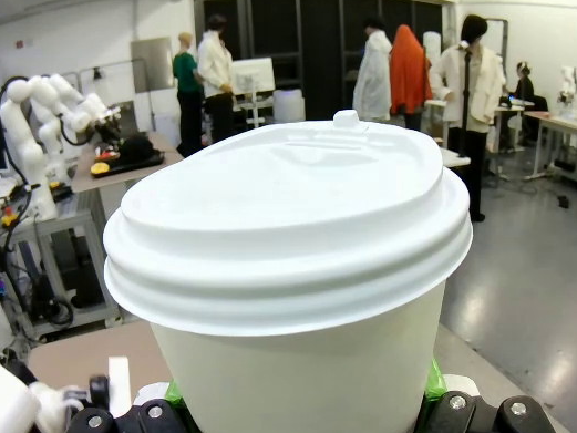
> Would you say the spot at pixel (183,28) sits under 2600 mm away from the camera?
no
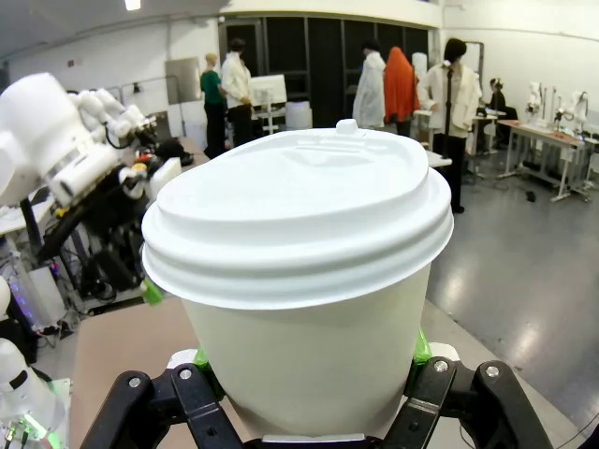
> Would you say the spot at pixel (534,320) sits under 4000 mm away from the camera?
yes
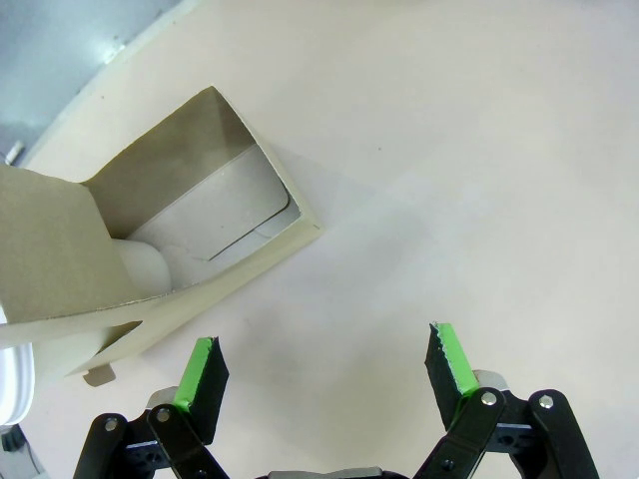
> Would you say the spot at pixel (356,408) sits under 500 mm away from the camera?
yes
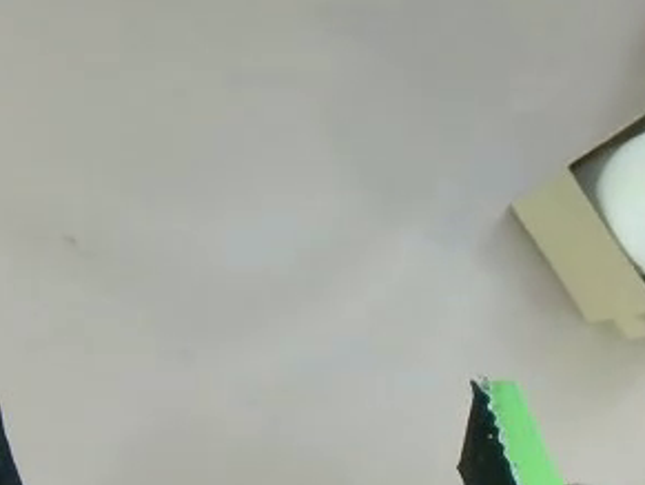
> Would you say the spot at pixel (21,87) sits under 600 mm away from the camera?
yes
